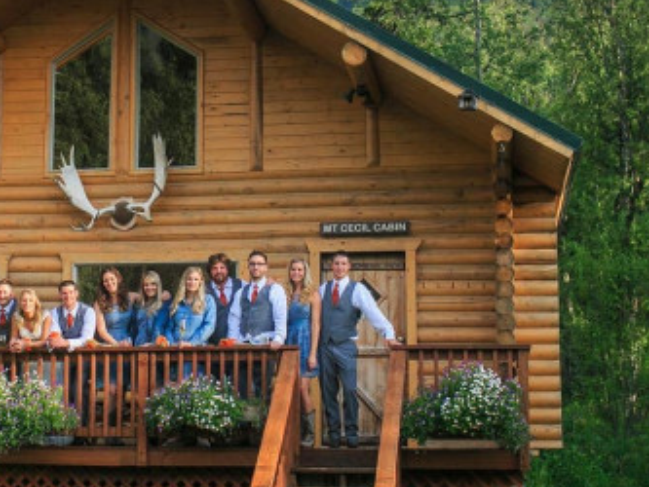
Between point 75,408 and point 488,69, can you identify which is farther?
point 488,69

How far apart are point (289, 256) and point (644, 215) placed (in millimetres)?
14818

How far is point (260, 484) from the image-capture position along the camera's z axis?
1066 centimetres

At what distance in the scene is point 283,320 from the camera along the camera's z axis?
1279cm

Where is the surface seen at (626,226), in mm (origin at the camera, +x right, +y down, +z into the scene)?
(5973, -347, 28919)

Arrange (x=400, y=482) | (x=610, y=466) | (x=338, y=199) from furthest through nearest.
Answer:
(x=610, y=466)
(x=338, y=199)
(x=400, y=482)

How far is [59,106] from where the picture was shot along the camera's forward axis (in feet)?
51.7

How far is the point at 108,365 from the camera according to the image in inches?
496

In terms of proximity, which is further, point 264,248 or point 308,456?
point 264,248

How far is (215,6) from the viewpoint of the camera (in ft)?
51.2

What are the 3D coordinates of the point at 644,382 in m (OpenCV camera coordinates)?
(6.28, 2.74, 28.89)

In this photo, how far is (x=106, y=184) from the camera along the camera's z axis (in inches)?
608

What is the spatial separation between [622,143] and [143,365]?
18264 mm

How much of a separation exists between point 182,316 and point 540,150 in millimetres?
3753

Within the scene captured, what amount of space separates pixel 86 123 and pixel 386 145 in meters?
3.40

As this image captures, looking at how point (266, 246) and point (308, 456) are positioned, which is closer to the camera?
point (308, 456)

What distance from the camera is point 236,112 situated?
15.4 meters

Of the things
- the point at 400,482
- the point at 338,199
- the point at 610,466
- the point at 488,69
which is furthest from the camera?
the point at 488,69

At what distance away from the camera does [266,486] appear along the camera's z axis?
1067 centimetres

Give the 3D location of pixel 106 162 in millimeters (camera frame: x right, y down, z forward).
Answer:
(-2431, -902, 15535)

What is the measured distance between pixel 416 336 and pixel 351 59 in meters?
3.03

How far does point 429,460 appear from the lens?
12218 millimetres

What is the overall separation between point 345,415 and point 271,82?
422 centimetres
